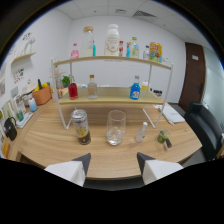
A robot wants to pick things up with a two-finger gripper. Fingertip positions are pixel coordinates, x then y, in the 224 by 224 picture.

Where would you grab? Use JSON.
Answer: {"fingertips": [[137, 130], [149, 130]]}

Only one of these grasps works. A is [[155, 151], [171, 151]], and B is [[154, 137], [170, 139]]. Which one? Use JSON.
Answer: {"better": "B", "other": "off_balance"}

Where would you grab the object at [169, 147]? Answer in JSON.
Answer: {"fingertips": [[155, 137], [169, 137]]}

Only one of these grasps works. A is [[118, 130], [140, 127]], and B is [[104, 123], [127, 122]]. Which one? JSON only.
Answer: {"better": "B", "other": "slips"}

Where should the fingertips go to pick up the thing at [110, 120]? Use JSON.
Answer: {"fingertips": [[104, 121], [128, 123]]}

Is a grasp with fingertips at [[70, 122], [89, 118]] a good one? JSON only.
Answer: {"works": true}

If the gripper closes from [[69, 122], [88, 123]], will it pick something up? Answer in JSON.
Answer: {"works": true}

